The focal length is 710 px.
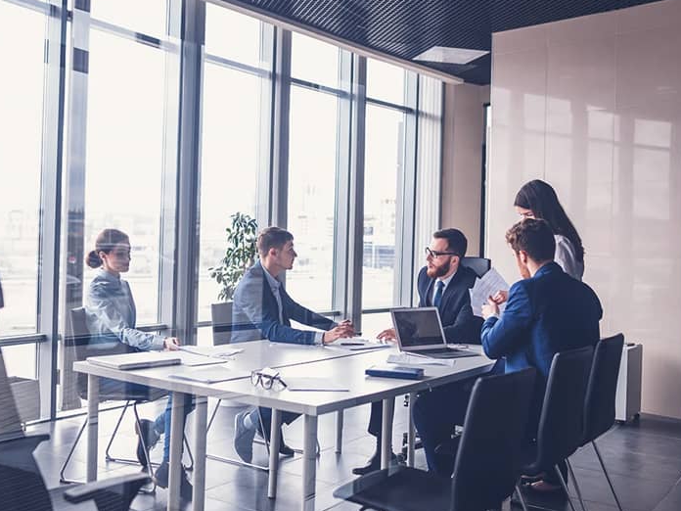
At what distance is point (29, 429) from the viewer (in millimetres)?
1935

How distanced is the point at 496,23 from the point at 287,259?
143 inches

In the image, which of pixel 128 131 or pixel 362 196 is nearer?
pixel 128 131

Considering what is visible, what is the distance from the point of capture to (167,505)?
2.66 meters

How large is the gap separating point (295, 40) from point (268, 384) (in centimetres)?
468

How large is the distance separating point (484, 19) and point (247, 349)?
417cm

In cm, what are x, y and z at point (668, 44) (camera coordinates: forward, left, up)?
(568, -266, 171)

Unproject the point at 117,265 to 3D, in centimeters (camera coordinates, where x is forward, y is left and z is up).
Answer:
(369, 114, -5)

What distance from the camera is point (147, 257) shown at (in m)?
4.68

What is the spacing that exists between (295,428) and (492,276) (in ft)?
5.92

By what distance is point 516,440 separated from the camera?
7.80 feet

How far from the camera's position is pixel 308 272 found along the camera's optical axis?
7191 mm

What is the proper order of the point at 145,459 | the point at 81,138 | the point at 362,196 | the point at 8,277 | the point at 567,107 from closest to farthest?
the point at 8,277
the point at 145,459
the point at 81,138
the point at 567,107
the point at 362,196

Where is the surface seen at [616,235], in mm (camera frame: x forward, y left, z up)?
(5960, -2350, 171)

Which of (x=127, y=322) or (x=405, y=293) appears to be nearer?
(x=127, y=322)

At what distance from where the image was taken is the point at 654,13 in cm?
575

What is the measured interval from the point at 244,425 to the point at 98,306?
0.94m

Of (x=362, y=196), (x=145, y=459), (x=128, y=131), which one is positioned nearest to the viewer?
(x=145, y=459)

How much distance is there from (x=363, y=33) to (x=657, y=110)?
9.12 ft

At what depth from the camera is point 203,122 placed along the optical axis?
18.7ft

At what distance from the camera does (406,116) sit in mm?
8267

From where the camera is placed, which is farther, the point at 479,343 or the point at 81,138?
the point at 479,343

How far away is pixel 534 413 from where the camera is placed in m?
3.15
